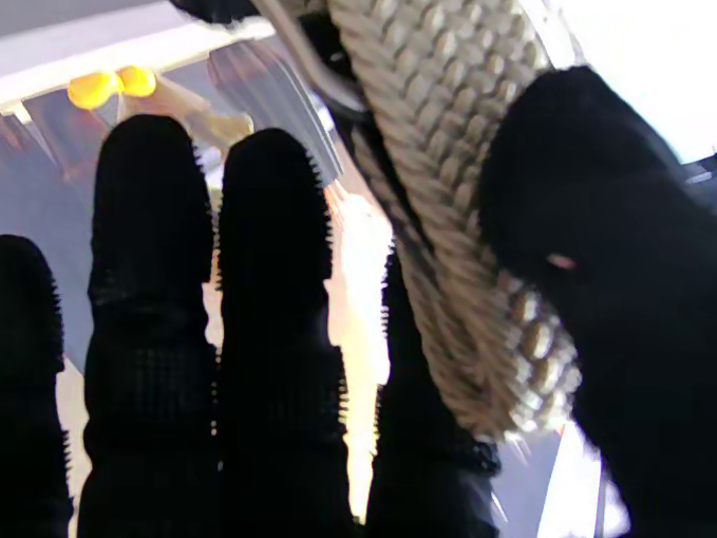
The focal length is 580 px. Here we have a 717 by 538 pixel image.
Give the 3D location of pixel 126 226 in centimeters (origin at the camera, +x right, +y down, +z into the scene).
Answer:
(-3.9, -0.7, 9.2)

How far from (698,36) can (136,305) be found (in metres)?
4.619

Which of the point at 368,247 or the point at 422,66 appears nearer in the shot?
the point at 422,66

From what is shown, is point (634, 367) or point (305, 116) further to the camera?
point (305, 116)

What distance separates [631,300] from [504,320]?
31 mm

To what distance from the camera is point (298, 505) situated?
94 mm

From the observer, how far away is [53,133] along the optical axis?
0.425m

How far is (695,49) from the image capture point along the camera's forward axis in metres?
4.071

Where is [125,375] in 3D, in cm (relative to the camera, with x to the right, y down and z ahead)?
(-3.8, 1.7, 8.8)

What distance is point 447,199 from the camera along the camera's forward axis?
9.6cm

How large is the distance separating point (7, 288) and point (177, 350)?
0.037 m

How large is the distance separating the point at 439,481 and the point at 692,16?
4435 millimetres

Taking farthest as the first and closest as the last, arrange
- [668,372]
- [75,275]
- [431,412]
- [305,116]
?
[305,116], [75,275], [431,412], [668,372]

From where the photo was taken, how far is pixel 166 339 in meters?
0.091

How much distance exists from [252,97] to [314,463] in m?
0.579

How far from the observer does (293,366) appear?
0.101 metres

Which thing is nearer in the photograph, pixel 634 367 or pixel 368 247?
pixel 634 367

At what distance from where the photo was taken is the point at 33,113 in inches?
16.51

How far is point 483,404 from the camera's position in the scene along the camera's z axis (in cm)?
10.4

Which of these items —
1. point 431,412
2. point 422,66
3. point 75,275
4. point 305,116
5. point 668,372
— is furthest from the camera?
point 305,116

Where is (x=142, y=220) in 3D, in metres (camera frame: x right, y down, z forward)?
(-0.036, -0.008, 0.093)

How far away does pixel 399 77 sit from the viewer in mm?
93
